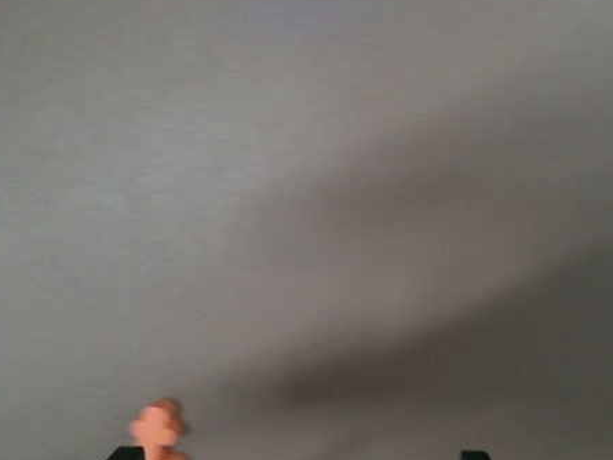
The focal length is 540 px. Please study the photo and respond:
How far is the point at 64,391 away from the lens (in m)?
0.215

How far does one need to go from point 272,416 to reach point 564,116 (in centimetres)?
15.5

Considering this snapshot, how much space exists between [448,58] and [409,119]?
2.4 centimetres

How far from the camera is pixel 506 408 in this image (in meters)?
0.196

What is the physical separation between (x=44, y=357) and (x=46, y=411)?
0.075ft

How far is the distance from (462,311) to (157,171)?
0.124 m

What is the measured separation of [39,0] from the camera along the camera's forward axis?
201 millimetres

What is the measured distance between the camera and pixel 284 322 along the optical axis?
0.202 meters

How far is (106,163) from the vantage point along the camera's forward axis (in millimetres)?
203

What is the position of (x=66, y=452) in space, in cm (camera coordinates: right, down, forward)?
(-9.8, 9.1, 21.8)

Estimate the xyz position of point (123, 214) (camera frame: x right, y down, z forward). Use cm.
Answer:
(-6.8, -0.6, 20.5)

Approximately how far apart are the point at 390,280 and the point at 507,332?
0.048 metres

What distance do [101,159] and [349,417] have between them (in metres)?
0.135

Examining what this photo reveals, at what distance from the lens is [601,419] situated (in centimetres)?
19.2

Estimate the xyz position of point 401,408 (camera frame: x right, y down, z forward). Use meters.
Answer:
(0.037, 0.069, 0.200)

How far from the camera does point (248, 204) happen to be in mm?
199

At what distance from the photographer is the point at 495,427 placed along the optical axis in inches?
7.76

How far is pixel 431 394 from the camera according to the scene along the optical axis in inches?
7.81

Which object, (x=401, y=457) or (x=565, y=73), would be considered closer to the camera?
(x=565, y=73)
